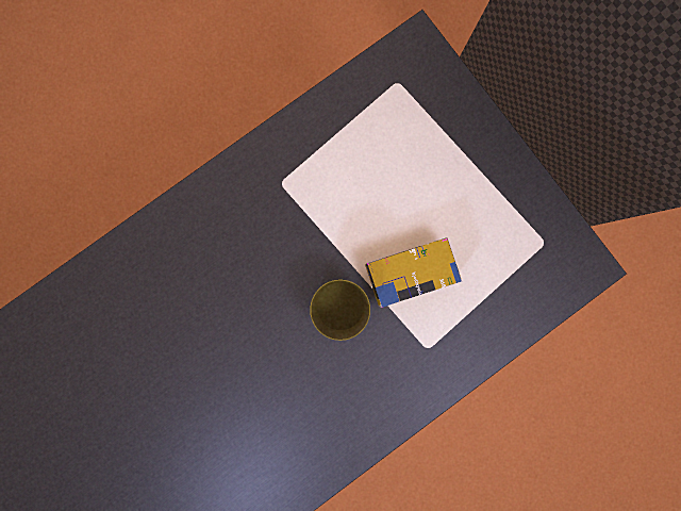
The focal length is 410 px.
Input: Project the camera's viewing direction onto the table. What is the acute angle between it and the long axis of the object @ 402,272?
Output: 70 degrees
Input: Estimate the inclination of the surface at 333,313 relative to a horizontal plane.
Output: 0 degrees
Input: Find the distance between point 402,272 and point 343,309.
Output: 113mm
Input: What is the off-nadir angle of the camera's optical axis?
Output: 3 degrees
